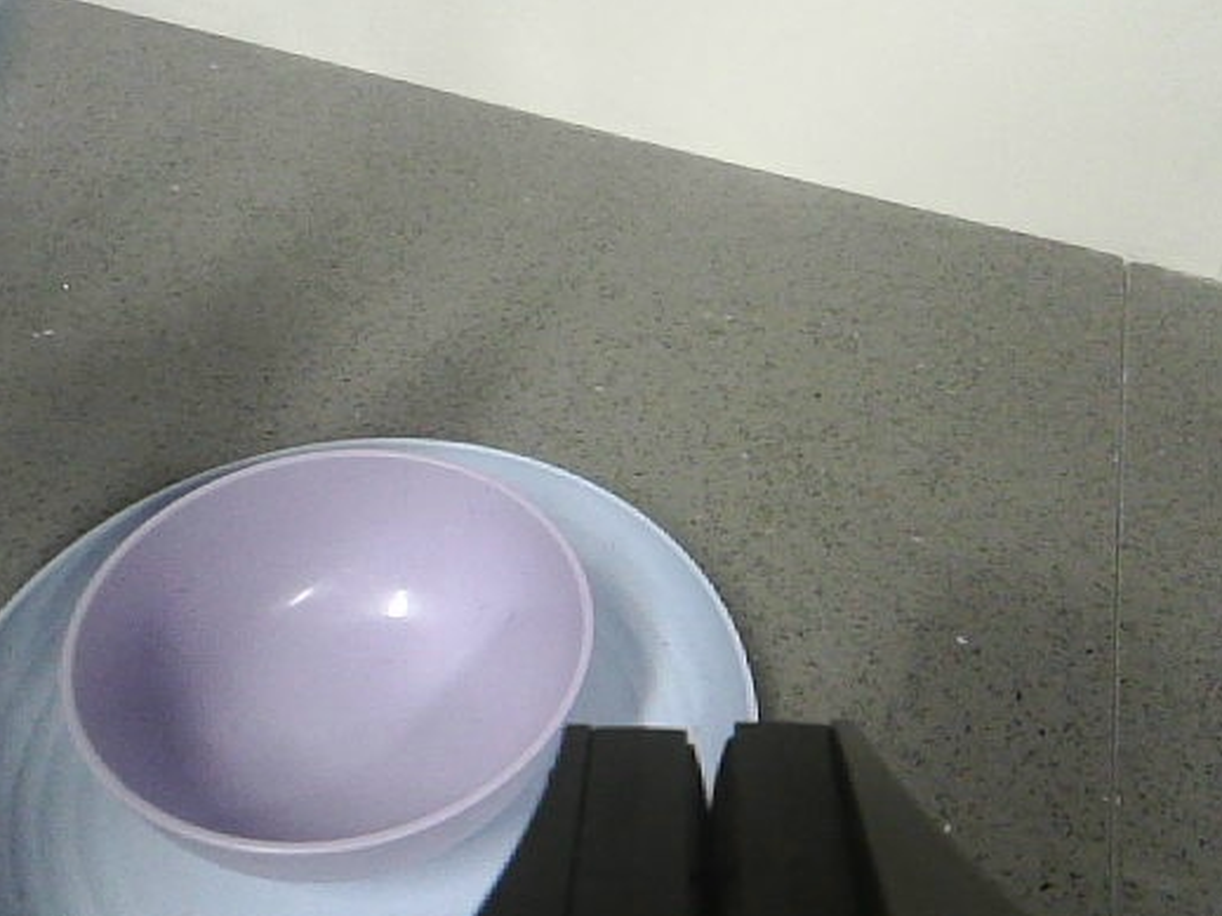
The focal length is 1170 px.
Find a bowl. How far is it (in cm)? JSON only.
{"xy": [323, 665], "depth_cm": 35.1}
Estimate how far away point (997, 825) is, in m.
0.359
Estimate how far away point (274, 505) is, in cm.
34.7
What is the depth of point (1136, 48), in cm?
54.6
